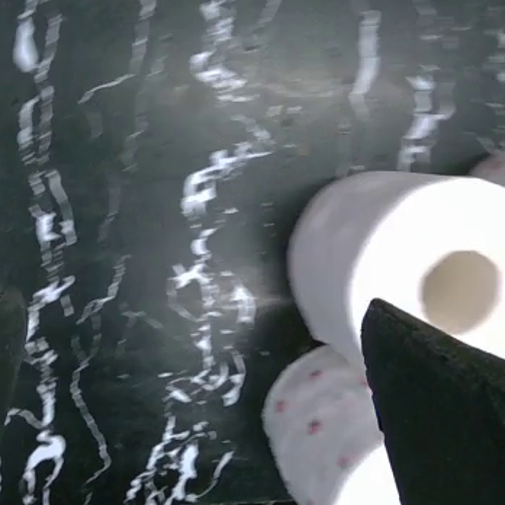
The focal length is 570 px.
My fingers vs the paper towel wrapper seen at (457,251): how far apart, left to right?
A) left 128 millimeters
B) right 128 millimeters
B)
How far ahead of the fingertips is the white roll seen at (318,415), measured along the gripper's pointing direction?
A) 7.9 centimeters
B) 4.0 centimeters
B)
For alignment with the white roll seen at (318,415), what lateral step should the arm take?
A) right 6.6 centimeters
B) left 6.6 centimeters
A)
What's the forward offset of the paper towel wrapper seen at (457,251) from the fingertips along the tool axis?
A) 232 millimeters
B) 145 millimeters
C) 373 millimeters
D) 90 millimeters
D)
